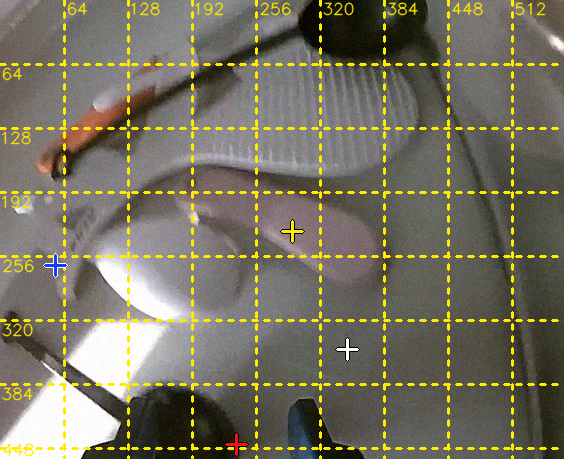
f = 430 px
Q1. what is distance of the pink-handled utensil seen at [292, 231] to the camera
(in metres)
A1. 0.148 meters

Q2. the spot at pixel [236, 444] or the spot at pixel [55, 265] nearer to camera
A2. The spot at pixel [236, 444]

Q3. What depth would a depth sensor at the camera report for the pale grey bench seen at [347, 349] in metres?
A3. 0.129 meters

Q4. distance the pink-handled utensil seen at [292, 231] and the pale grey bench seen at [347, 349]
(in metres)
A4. 0.044 meters

